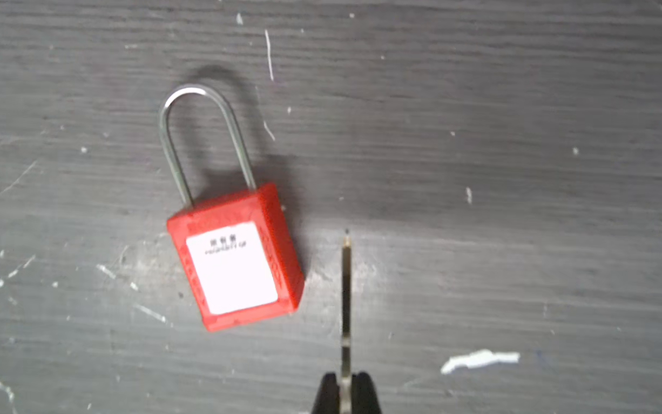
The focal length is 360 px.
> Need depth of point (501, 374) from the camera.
Looks like 0.165 m.
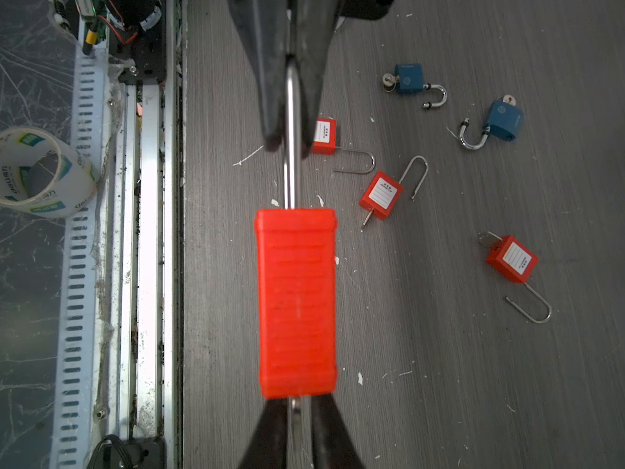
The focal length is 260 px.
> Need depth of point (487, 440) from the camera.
Looks like 0.322 m.
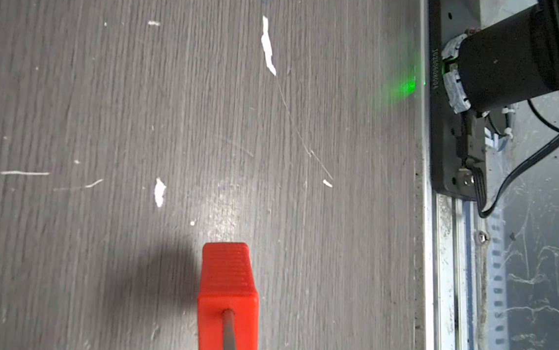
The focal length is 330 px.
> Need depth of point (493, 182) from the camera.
Looks like 0.359 m.
